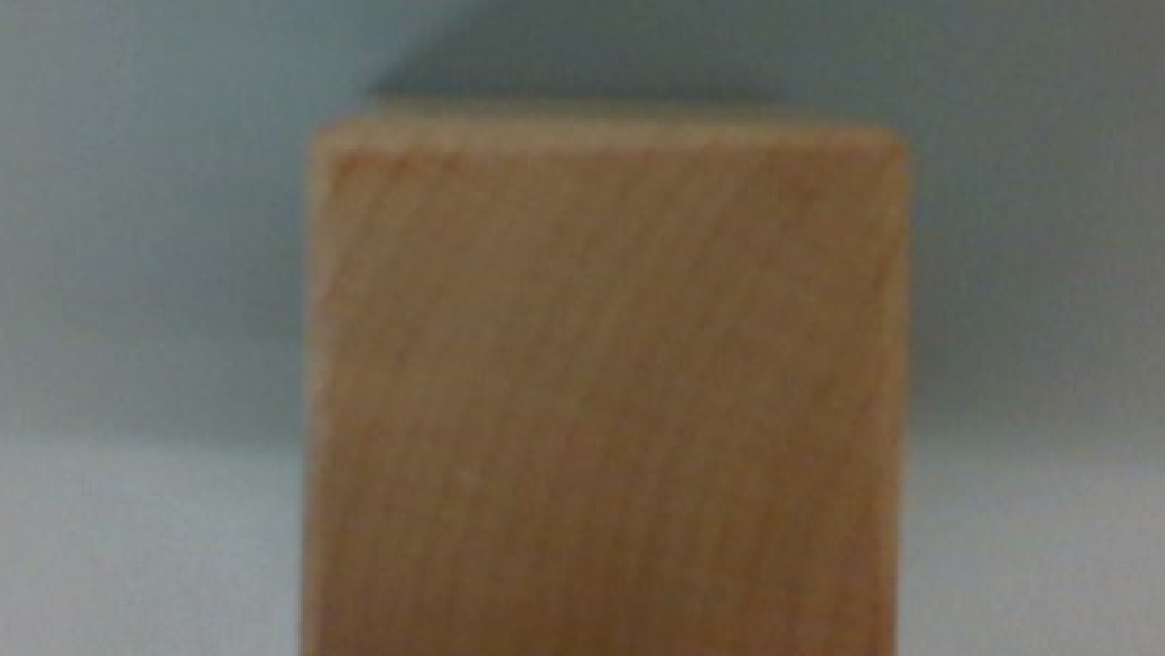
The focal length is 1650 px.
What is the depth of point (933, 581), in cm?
16.5
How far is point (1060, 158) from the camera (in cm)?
16.1
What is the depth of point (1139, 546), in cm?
16.5
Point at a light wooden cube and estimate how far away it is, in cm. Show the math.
Location: (605, 413)
Edge pixels: (311, 403), (904, 415)
Size in pixels = √((904 − 311)² + (415 − 403)²) = 593 px
True size ≈ 4.4 cm
Depth = focal length × true size / size in pixels = 1650 × 4.4 / 593 = 12.2 cm
